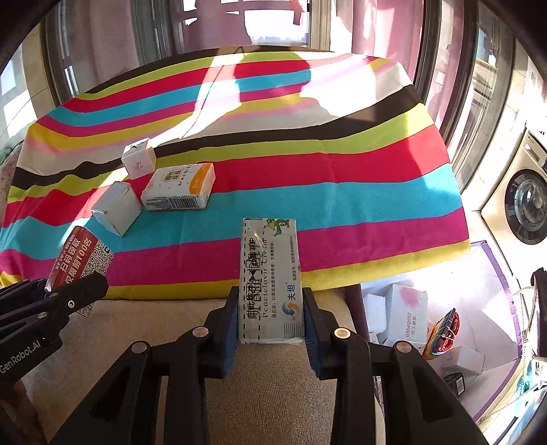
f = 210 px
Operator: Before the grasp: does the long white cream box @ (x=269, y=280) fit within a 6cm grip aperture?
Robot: Yes
